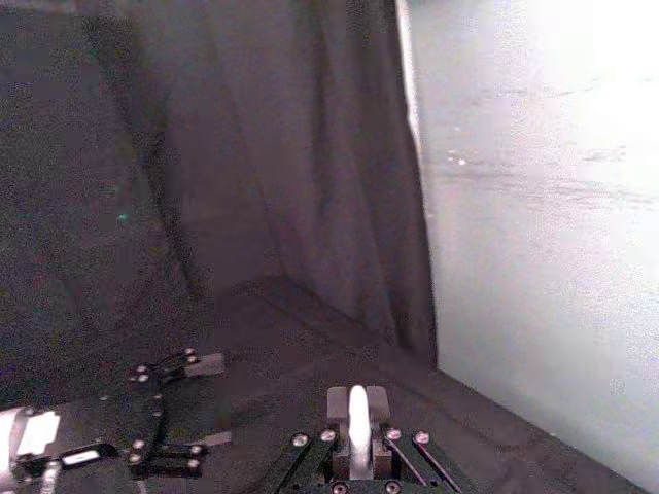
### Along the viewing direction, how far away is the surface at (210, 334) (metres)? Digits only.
0.659

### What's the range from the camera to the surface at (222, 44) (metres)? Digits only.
0.684

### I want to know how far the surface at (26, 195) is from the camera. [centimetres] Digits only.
62.1

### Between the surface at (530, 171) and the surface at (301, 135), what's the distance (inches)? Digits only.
15.9

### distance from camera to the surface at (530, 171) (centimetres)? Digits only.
62.6

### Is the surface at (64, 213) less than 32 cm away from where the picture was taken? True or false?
False

